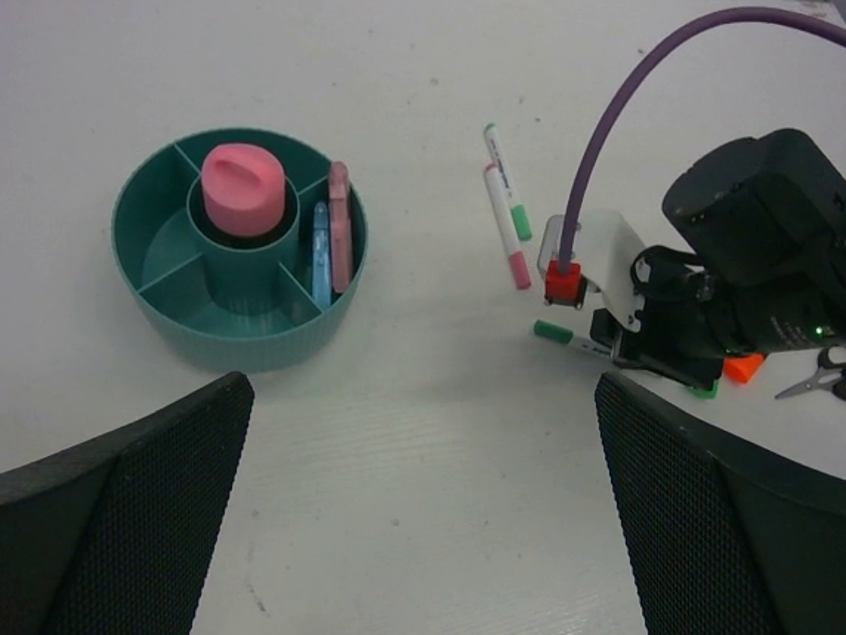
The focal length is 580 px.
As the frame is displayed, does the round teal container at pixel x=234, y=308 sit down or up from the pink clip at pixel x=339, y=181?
Down
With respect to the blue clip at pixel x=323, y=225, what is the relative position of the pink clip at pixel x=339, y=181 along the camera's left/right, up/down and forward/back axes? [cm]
Right 1.3 centimetres / up 2.6 centimetres / back 1.5 centimetres
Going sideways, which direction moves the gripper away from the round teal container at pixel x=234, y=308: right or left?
Right
